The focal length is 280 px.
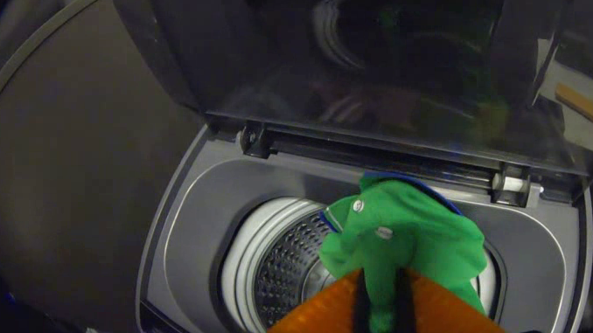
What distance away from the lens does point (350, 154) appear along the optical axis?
0.28m

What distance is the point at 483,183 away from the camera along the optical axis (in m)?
0.22

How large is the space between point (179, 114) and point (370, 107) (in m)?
0.25

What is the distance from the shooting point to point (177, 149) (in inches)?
13.72

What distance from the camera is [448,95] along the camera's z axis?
176 mm

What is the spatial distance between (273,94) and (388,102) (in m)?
0.11

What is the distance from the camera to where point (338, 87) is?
21.5 centimetres

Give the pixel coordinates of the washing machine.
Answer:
[545,267]

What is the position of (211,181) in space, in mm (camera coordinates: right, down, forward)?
(-97, 19, 305)

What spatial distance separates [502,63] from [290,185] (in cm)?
24.9

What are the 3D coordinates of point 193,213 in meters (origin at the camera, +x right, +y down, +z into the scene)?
(-0.116, 0.058, 0.291)

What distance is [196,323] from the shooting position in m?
0.23

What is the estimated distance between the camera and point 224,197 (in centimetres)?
32.0

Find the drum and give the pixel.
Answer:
[282,267]

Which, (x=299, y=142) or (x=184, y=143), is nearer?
(x=299, y=142)

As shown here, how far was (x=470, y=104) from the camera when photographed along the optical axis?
17.2 cm

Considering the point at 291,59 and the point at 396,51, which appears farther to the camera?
the point at 291,59

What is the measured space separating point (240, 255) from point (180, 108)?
0.22 meters

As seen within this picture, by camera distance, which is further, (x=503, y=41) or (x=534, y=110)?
(x=534, y=110)
